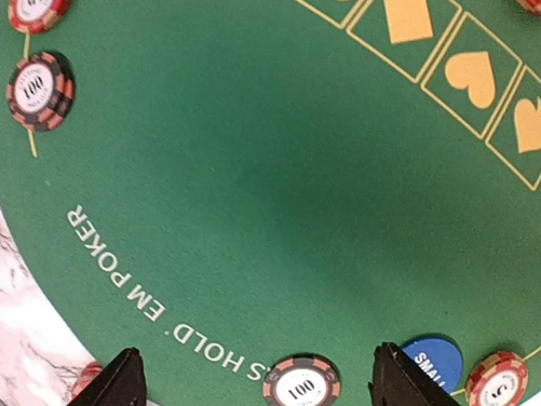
[request] What distance is there between the blue disc located at <432, 362> and the surface at <235, 262>?
A. 5.8 centimetres
B. 11.8 centimetres
[reply] B. 11.8 centimetres
[request] Depth to the blue disc located at <432, 362>, please.
A. 8.6 centimetres
B. 17.5 centimetres
[reply] B. 17.5 centimetres
[request] how far is it the surface at <487, 226> to the surface at <76, 303>
A. 42.8 centimetres
B. 6.1 centimetres
C. 11.6 centimetres
D. 22.3 centimetres
[reply] D. 22.3 centimetres
[request] How far off is the surface at <76, 303> from whoever took this picture?
A. 12.2 centimetres
B. 18.0 centimetres
[reply] B. 18.0 centimetres
[request] Determine whether the surface at <50, 49> is positioned at a distance of less than 7.7 centimetres from the camera.
A. Yes
B. No
[reply] B. No
[request] How far apart, point to point, are the surface at <50, 49> and the surface at <532, 150>?
A. 13.8 centimetres
B. 27.3 centimetres
[reply] B. 27.3 centimetres
